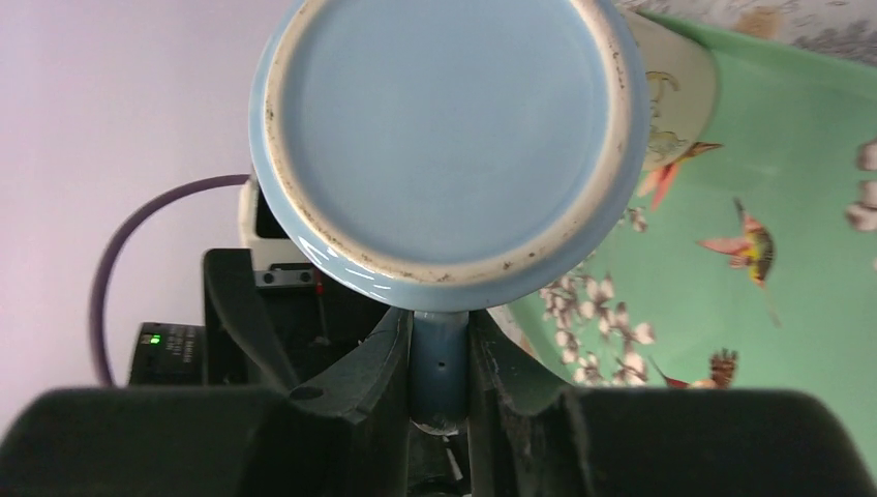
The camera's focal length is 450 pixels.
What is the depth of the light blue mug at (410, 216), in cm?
10.7
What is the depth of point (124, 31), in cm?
53.0
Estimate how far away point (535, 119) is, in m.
0.11
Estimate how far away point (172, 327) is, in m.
0.27
